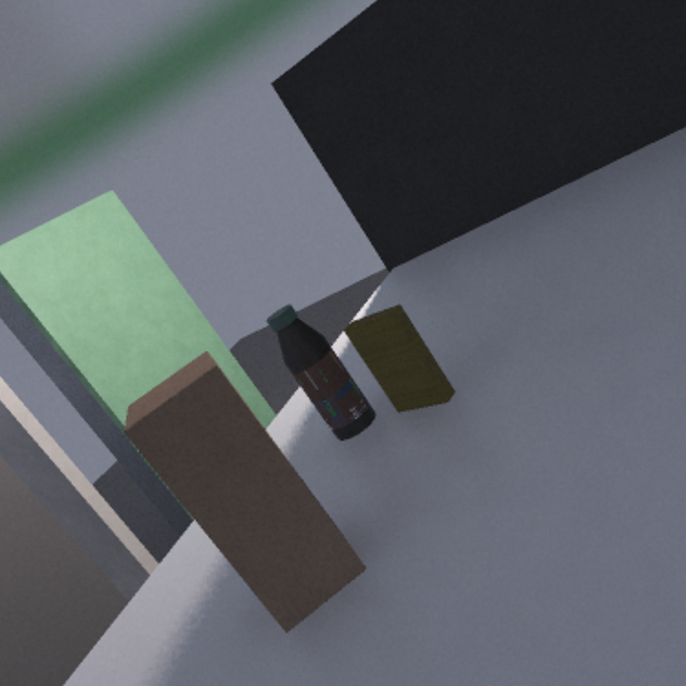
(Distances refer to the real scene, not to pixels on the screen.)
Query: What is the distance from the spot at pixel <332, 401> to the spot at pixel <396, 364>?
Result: Roughly 0.082 m.
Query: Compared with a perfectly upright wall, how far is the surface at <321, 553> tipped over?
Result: Roughly 0°.
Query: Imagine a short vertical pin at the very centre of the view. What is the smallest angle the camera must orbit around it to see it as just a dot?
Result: Roughly 75°.
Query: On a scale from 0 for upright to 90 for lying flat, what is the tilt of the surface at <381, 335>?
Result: Roughly 0°.
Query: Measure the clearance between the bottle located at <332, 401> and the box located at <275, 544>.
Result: Roughly 0.155 m.
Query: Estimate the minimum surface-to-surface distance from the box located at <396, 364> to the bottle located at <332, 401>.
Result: Roughly 0.032 m.
